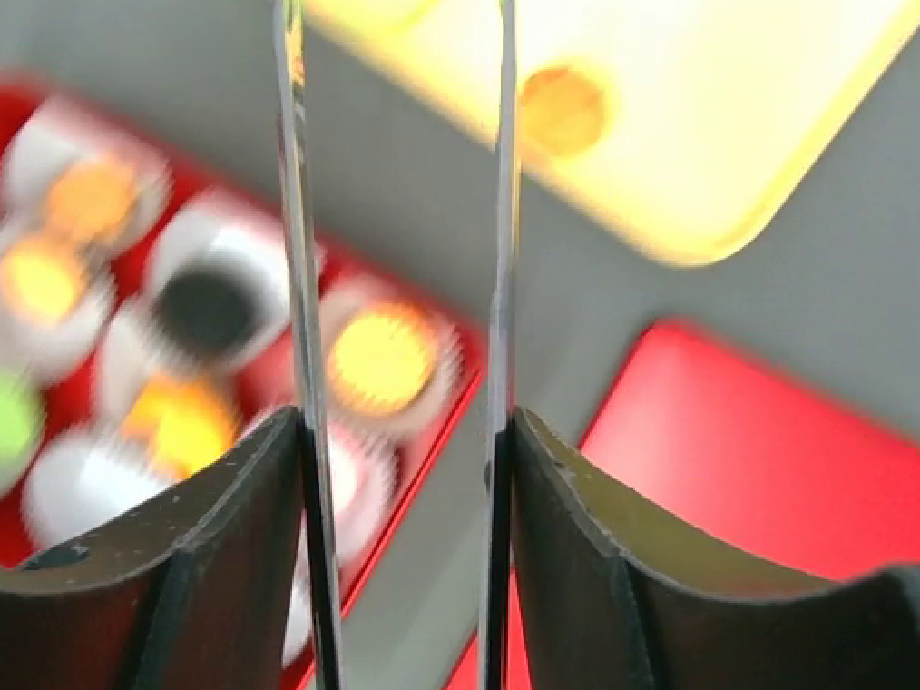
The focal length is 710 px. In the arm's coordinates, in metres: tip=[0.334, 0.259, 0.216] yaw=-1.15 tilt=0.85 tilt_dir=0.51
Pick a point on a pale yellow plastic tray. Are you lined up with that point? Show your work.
Pale yellow plastic tray: at (706, 26)
Where the gripper would land, going straight down: (444, 358)
Gap right in the picture ≈ 0.118 m
Gap up in the picture ≈ 0.153 m
Picture right, in the arm's axes = (cos(yaw), sin(yaw)) = (cos(-1.15), sin(-1.15)) = (0.408, -0.913)
Picture up, in the arm's axes = (-sin(yaw), cos(yaw)) = (0.913, 0.408)
Move = gap right * picture right + gap up * picture up = 0.118 * (0.408, -0.913) + 0.153 * (0.913, 0.408) = (0.188, -0.045) m
Target = tip + move = (0.334, 0.259) + (0.188, -0.045) = (0.522, 0.214) m
Length of the move = sqrt(0.188^2 + (-0.045)^2) = 0.193 m
Lined up (within 0.02 m)? 0.193 >= 0.02, so no
